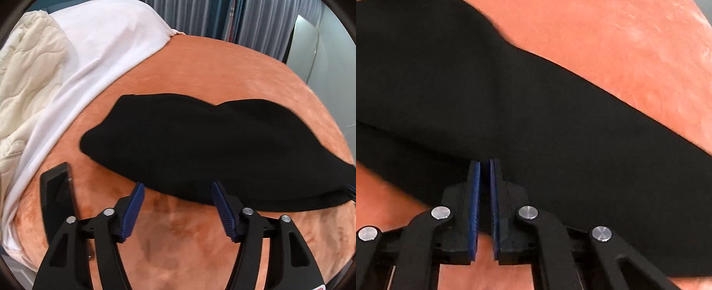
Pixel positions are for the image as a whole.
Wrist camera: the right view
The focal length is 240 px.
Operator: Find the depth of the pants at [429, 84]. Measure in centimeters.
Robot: About 18.3 cm from the camera.
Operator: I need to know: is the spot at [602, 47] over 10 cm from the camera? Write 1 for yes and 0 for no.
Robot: 1
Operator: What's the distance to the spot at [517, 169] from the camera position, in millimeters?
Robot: I'd estimate 175 mm.
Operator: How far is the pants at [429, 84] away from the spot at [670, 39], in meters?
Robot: Approximately 0.472 m.
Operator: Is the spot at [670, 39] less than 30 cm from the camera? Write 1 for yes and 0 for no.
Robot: 0
